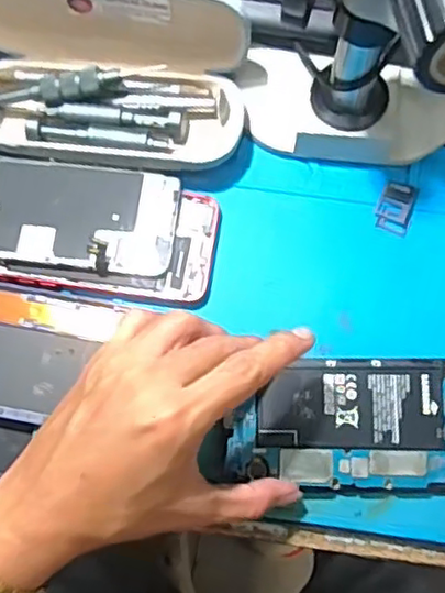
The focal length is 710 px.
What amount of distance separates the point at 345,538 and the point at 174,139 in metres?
0.250

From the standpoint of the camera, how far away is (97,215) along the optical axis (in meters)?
0.419

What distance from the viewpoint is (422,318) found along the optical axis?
0.406 m

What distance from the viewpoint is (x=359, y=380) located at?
0.386m

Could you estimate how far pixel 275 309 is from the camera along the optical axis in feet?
1.354

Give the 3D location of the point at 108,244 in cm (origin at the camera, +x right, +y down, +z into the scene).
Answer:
(-6.5, -2.7, 41.0)

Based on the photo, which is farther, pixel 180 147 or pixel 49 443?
pixel 180 147

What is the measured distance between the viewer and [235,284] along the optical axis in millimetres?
416

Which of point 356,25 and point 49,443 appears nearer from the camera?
point 49,443

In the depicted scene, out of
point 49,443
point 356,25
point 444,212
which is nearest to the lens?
point 49,443

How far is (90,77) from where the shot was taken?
1.395 feet

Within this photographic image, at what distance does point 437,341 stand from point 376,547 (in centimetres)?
12.0

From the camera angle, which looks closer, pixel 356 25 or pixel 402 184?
pixel 356 25

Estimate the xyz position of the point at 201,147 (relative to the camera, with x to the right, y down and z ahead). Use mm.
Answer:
(-12, -85, 436)

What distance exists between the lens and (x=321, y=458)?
370 millimetres

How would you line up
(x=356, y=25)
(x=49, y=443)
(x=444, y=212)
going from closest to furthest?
1. (x=49, y=443)
2. (x=356, y=25)
3. (x=444, y=212)

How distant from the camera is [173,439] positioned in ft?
1.003

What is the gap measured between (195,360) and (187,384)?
0.64 inches

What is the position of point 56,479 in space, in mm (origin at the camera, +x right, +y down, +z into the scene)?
(-76, 84, 316)

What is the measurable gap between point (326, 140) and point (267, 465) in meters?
0.191

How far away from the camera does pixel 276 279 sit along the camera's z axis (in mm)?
419

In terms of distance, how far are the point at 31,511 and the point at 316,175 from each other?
0.835 ft
